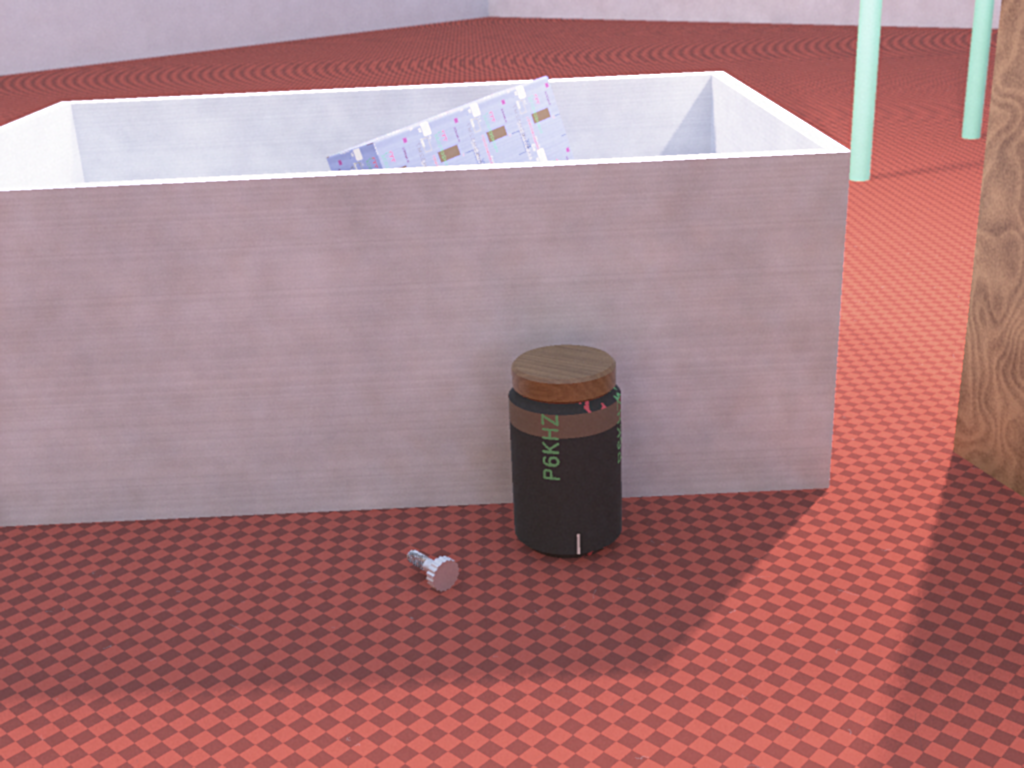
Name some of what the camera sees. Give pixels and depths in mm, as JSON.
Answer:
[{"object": "jar", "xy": [566, 450], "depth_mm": 657}]

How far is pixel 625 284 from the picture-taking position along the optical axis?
706 millimetres

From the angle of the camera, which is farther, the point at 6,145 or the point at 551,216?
the point at 6,145

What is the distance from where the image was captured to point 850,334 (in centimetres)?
103.2

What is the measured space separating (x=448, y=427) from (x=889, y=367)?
1.360 ft

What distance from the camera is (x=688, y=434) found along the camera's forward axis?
74.3 cm

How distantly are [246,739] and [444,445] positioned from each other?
0.249 metres

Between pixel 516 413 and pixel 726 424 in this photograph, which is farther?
pixel 726 424

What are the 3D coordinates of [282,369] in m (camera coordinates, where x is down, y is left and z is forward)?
(-0.009, 0.143, 0.722)

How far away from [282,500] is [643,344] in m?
0.255

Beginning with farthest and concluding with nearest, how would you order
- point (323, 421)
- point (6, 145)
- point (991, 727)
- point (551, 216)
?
point (6, 145)
point (323, 421)
point (551, 216)
point (991, 727)

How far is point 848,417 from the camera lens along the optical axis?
0.863 metres

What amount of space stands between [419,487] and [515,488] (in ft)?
0.293

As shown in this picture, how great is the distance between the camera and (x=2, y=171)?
0.890 m

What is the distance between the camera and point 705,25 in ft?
13.210

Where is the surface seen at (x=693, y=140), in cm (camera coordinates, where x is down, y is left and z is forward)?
(-22.3, -16.6, 106.1)

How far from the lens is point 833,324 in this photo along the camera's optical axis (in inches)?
28.25

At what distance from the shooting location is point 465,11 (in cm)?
476.8
